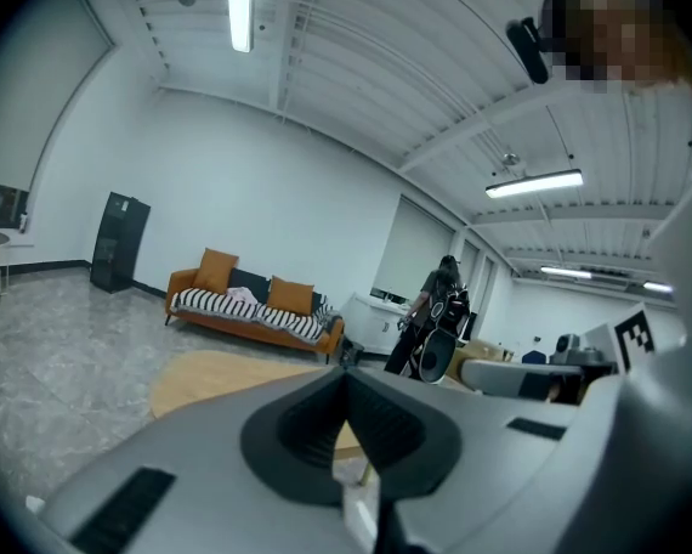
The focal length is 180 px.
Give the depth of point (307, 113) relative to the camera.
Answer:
1.88 m
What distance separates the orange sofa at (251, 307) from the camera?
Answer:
1.67 m
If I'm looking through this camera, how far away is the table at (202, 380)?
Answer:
0.51 m
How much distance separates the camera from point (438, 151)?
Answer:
1.77 m
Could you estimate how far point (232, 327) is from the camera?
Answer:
1.44 m
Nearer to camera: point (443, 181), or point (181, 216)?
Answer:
Point (181, 216)
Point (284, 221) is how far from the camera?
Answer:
2.14 m
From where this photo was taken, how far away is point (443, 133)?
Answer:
1.62 m
